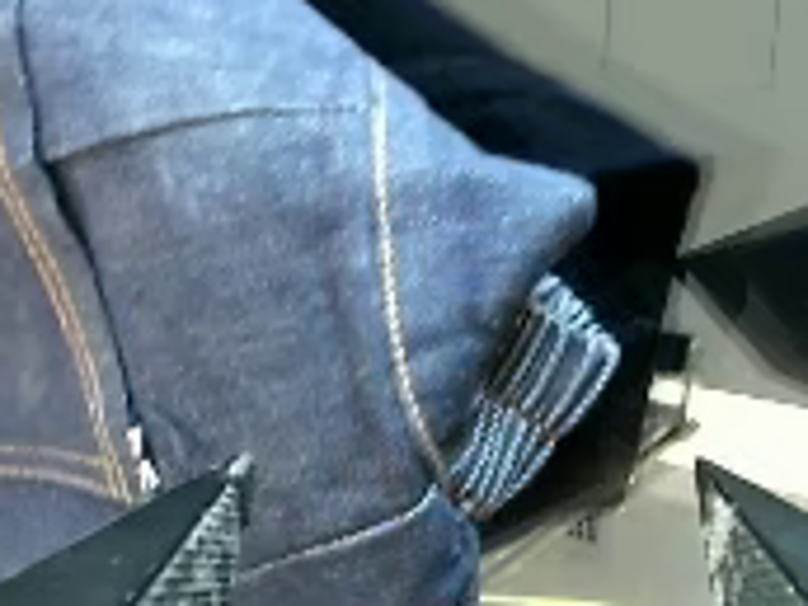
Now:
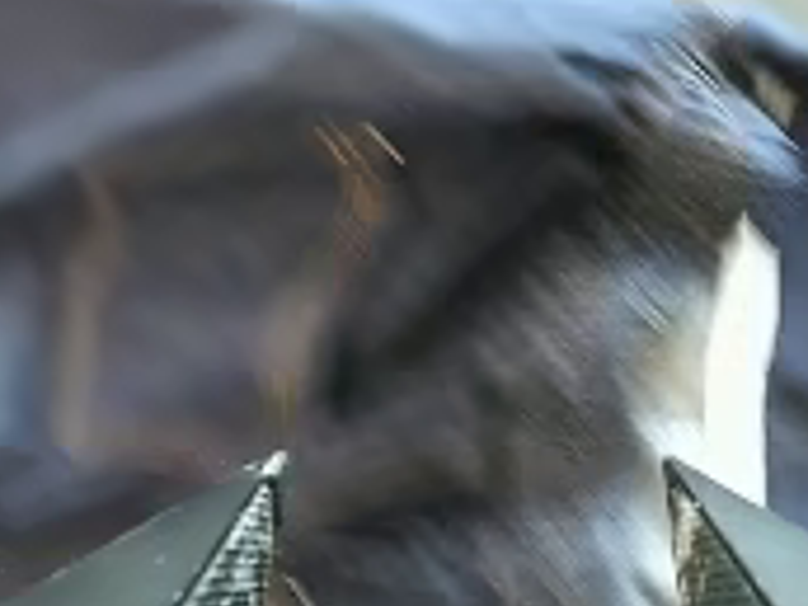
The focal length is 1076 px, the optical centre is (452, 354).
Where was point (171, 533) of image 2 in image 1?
on the gripper
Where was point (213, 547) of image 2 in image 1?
on the gripper
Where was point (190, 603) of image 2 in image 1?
on the gripper
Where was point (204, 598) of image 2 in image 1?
on the gripper
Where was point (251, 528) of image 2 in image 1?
on the gripper
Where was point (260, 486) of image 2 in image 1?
on the gripper
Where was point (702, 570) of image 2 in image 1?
on the gripper
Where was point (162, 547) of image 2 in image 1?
on the gripper
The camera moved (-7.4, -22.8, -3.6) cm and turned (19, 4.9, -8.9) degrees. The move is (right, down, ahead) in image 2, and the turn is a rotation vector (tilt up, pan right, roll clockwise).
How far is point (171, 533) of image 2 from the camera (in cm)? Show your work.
Same point in image 1: it moves with the camera, so can't triangulate
Depth by eye ≈ 13.7 cm
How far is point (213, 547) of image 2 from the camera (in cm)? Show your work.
Same point in image 1: it moves with the camera, so can't triangulate
Depth by eye ≈ 13.7 cm
